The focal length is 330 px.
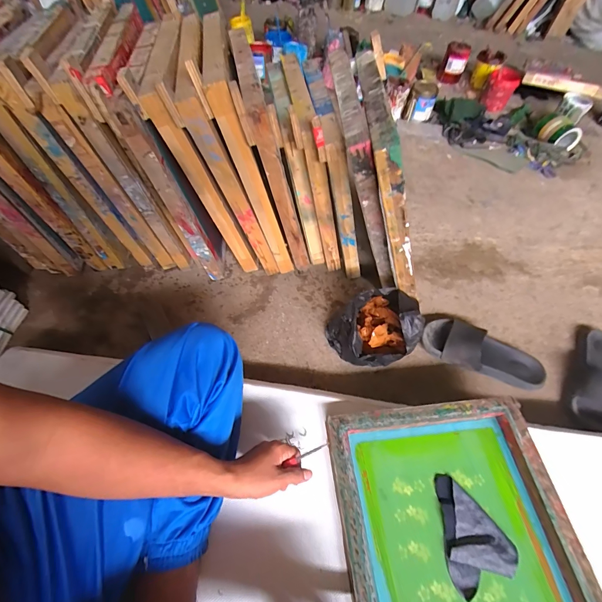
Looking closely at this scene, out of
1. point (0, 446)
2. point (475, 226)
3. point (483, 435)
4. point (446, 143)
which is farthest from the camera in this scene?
point (446, 143)

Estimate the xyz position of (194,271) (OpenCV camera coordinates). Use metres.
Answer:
(-0.282, -0.077, 0.882)

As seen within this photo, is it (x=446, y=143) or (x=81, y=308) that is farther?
(x=446, y=143)

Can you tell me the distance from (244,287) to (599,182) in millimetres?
1313

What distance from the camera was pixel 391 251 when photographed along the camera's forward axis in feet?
2.22

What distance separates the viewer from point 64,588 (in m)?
0.39

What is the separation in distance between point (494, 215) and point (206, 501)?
43.52 inches

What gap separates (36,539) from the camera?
0.39 meters

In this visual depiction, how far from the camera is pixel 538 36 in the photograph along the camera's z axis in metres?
1.79

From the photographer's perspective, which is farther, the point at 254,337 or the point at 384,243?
the point at 254,337

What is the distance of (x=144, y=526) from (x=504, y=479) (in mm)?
587

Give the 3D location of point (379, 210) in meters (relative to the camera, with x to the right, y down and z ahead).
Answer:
(0.148, -0.170, 0.629)

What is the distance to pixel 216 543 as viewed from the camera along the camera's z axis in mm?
526

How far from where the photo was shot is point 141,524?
1.454 feet

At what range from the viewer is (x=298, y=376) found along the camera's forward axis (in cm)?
75.3

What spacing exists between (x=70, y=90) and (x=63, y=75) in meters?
0.02

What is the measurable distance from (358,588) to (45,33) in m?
1.06

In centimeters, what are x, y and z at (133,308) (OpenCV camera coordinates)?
(-41.1, 1.9, 81.6)

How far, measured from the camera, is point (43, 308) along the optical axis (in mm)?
800

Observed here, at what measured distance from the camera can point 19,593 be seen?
0.34 m

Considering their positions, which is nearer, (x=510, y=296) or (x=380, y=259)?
(x=380, y=259)

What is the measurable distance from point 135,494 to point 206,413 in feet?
0.43

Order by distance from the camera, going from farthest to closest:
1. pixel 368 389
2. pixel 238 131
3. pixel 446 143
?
pixel 446 143
pixel 368 389
pixel 238 131
